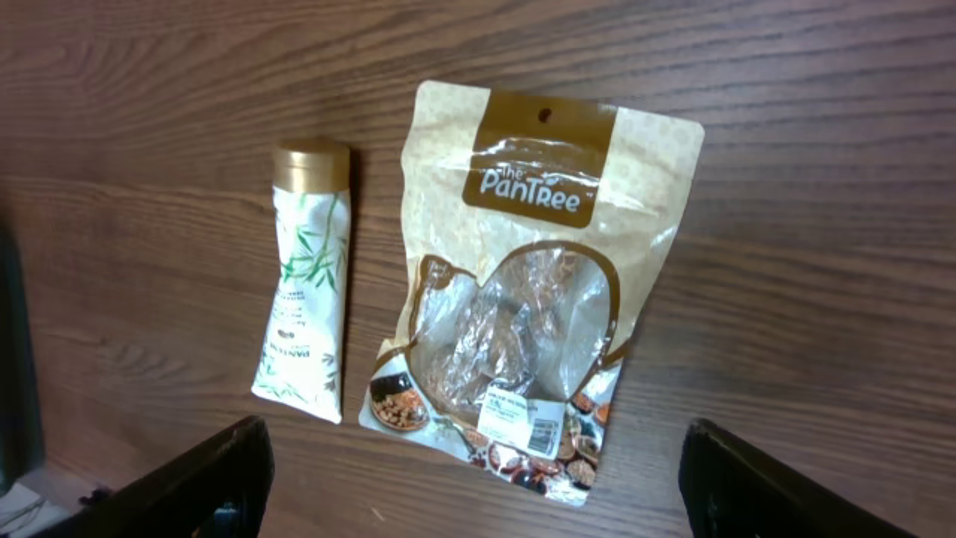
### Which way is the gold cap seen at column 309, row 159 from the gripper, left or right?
left

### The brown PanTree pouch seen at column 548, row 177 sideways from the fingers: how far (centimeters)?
3.9 cm right

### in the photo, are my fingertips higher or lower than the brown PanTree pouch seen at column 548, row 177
lower

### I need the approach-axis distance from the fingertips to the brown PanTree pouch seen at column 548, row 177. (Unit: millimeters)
approximately 181 mm

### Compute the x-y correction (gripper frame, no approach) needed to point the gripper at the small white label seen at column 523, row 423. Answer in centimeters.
2.8 cm right / 13.1 cm down

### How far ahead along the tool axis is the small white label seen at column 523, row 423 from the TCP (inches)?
approximately 5.9 in

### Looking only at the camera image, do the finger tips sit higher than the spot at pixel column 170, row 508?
yes

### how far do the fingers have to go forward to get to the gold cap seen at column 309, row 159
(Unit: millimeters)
approximately 221 mm

